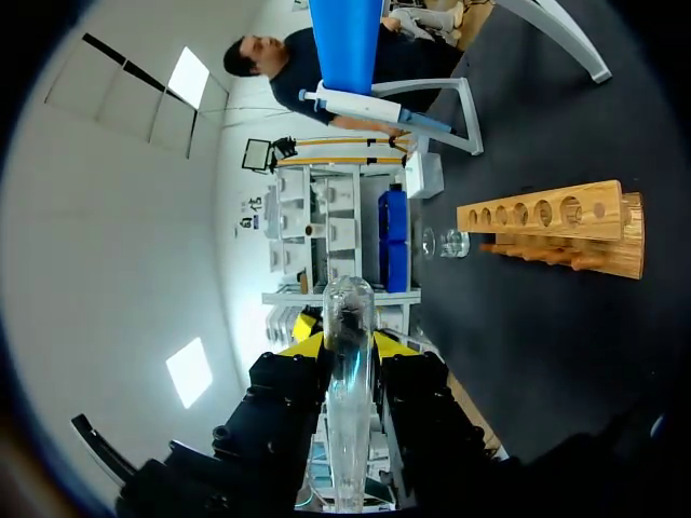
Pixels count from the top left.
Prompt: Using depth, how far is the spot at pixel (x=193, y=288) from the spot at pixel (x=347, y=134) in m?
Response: approximately 2.36 m

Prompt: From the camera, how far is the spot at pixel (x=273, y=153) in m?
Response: approximately 1.67 m

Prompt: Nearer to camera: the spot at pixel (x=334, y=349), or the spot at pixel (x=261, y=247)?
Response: the spot at pixel (x=334, y=349)

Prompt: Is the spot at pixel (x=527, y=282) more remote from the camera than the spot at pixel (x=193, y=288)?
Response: nope

